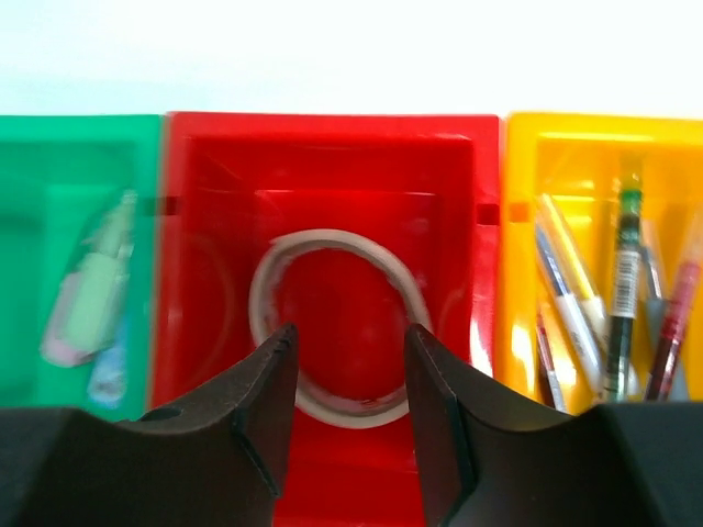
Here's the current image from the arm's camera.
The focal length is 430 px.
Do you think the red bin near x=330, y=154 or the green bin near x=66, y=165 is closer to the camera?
Closer: the red bin
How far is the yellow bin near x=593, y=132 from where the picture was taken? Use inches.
Its depth is about 5.5 in.
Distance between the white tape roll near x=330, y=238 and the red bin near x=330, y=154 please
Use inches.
My estimate is 2.1 in.
